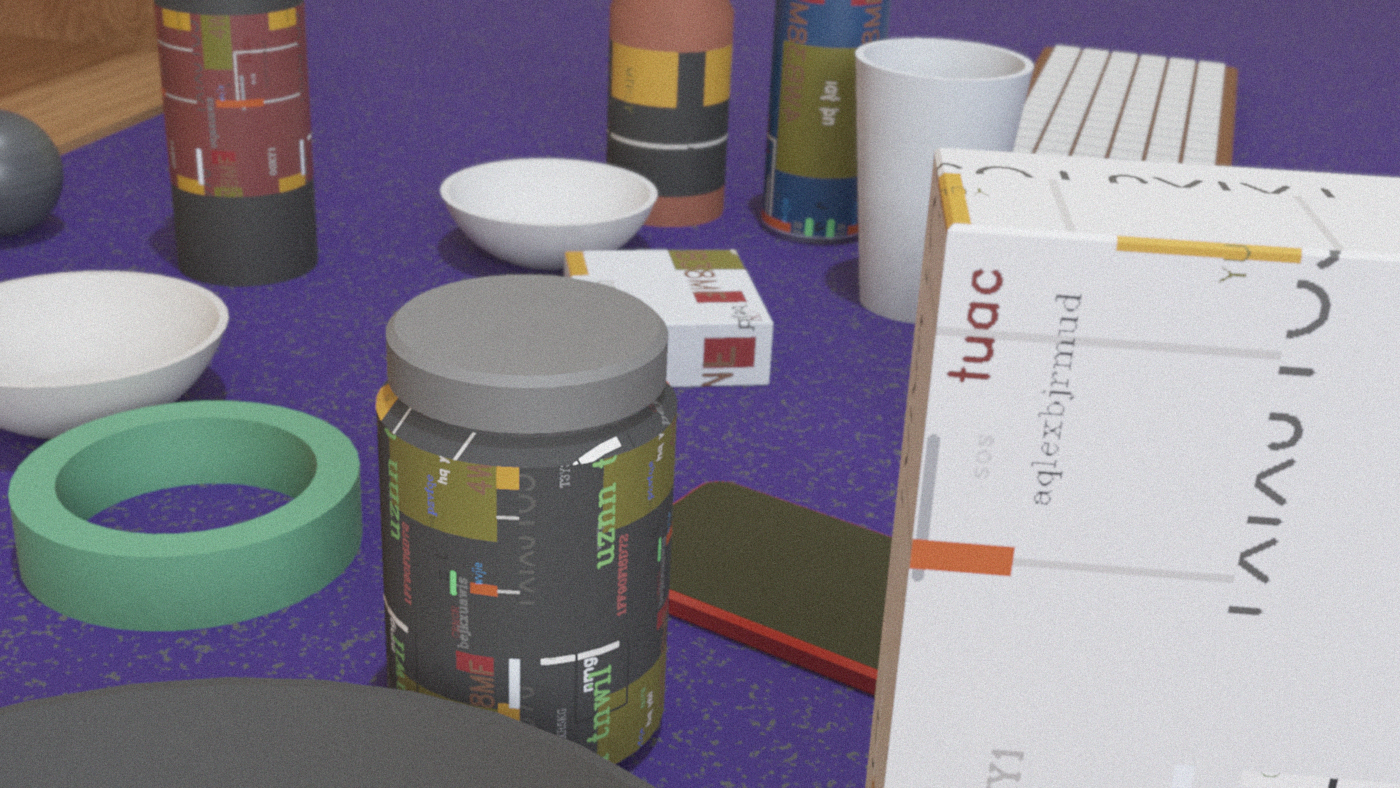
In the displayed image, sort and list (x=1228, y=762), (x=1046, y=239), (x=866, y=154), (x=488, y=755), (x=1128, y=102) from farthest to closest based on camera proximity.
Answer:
1. (x=1128, y=102)
2. (x=866, y=154)
3. (x=488, y=755)
4. (x=1228, y=762)
5. (x=1046, y=239)

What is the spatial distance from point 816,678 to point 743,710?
1.03 inches

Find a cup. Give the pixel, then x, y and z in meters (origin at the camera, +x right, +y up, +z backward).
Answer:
(909, 143), at (0.084, 0.100, -0.660)

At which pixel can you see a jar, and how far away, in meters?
[530,504], 0.366 meters

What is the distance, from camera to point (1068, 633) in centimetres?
25.7

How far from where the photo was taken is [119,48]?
104.6 centimetres

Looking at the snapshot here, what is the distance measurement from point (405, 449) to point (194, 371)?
220 millimetres

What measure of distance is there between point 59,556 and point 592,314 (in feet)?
0.584

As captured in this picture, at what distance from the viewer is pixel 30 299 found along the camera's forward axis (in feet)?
1.996

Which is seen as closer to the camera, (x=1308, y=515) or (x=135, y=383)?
(x=1308, y=515)

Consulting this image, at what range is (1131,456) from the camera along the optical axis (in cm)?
24.4

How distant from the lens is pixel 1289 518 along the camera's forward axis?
24.6 cm

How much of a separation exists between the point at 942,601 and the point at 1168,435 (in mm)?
43

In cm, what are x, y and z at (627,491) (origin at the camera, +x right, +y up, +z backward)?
(-1.7, -2.2, -37.6)

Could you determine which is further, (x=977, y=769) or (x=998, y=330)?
(x=977, y=769)

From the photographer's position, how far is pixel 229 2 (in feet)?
2.135

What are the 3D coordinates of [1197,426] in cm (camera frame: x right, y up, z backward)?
(7.3, -0.5, -24.1)

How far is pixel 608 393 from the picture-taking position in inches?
14.39

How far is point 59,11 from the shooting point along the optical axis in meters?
1.051
